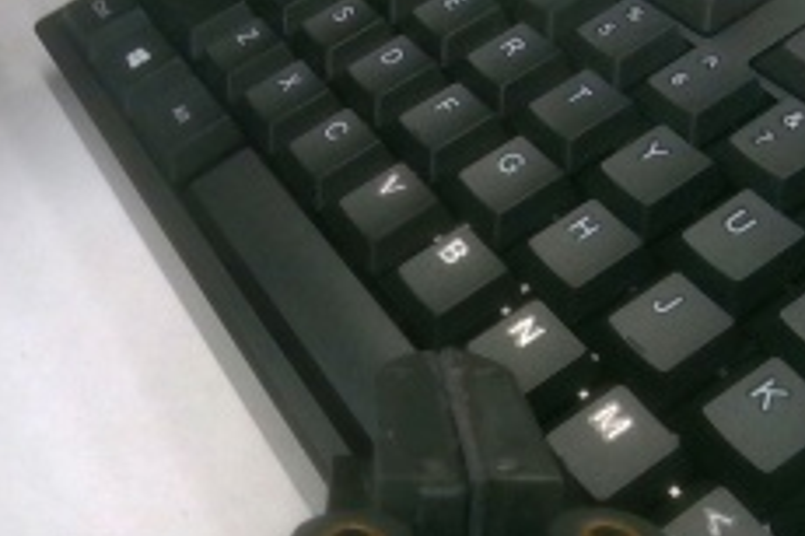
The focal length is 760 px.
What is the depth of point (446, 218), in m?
0.13
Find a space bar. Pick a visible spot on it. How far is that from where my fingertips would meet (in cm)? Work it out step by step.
Where the fingertips would meet: pixel (429, 405), depth ≈ 11.2 cm
Space bar: pixel (337, 334), depth ≈ 12.3 cm
Ahead = object depth - fingertip depth = 12.3 - 11.2 = 1.1 cm
Right of the fingertips ≈ -1.4 cm
Down from the fingertips ≈ -1.1 cm
Total distance = √(ahead² + right² + down²) = √(1.1² + (-1.4)² + (-1.1)²) = 2.1 cm
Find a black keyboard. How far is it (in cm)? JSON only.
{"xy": [586, 159], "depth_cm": 13.1}
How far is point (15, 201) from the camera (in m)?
0.18
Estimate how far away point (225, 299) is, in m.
0.14
